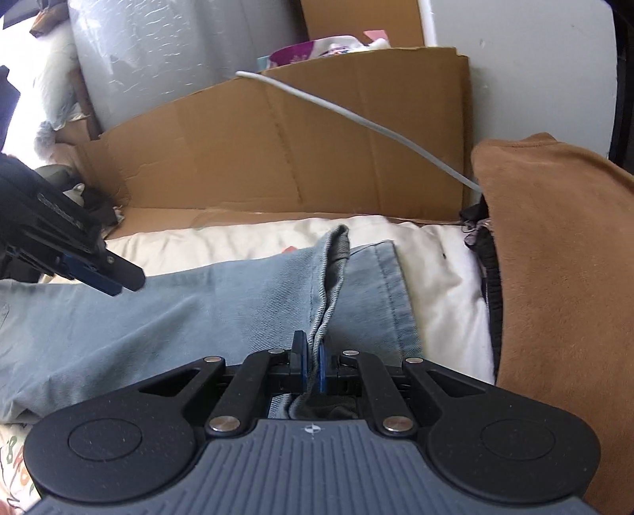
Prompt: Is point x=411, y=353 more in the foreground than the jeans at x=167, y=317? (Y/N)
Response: Y

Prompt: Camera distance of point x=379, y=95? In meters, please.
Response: about 0.259 meters

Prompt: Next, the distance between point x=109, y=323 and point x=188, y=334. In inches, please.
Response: about 5.0 inches

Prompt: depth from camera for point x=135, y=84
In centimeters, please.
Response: about 43.7 centimeters

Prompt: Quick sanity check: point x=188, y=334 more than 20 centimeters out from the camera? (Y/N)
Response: Y

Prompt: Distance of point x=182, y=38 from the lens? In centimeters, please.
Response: about 35.6 centimeters

